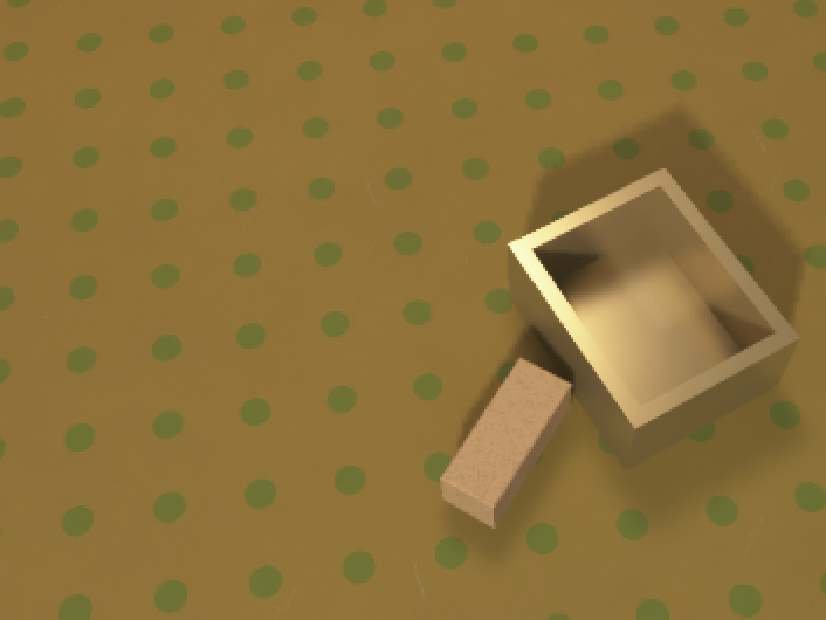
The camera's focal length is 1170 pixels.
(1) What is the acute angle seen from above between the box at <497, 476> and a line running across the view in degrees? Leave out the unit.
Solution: 57
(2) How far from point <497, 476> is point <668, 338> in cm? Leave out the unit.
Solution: 10.8
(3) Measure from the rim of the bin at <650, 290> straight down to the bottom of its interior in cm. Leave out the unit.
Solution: 3.8
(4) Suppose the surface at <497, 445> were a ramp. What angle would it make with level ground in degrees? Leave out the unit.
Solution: 0
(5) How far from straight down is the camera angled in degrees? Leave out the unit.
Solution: 29
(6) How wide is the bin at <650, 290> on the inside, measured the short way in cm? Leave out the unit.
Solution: 6.7
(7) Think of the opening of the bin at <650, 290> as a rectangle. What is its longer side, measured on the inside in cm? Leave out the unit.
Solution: 8.6
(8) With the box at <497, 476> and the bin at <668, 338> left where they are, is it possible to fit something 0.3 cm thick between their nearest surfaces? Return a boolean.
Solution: true
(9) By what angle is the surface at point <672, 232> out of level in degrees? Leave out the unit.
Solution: 90
